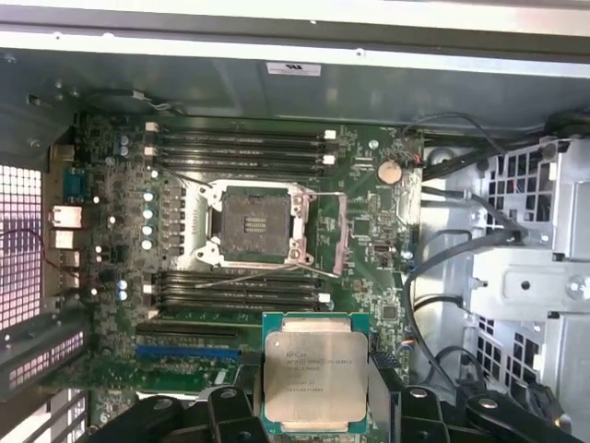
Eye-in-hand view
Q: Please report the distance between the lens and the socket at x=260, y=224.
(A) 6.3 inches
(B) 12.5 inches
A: B
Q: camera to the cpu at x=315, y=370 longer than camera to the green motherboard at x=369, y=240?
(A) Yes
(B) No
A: B
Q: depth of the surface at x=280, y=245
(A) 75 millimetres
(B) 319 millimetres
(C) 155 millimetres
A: B
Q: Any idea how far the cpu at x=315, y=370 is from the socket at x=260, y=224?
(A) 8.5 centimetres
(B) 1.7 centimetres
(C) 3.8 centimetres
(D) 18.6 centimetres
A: D
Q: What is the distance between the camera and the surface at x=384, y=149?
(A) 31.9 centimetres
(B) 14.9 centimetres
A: A
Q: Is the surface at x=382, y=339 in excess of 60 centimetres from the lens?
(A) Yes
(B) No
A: B
